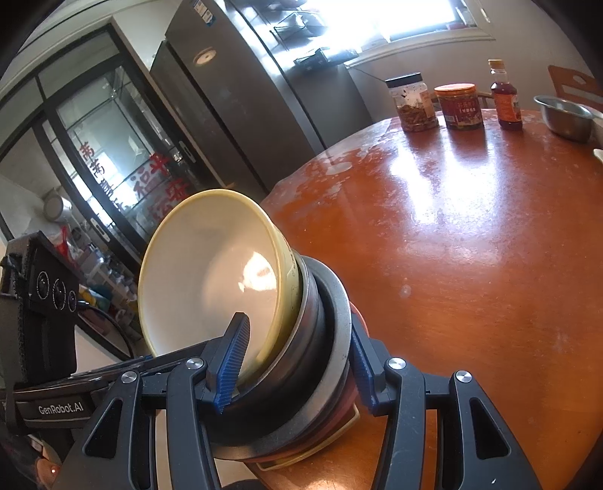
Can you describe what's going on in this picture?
A black gripper with blue finger pads is at a stack of bowls by the edge of a shiny reddish-brown table. A few jars, a bottle and a metal bowl sit on the far side of the table. Behind it are a tall grey fridge, a bright window and a dark-framed glass door with red writing on it.
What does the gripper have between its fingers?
It has a stack of nested bowls between its fingers, with a pale yellow-rimmed one on top.
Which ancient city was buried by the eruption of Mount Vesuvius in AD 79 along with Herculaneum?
Pompeii
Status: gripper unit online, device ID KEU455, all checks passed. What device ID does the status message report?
KEU455
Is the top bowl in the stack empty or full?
The top bowl looks empty.
What's the distance to the yellow bowl seen at 211,275 from the camera position? In cm, please.
15.8
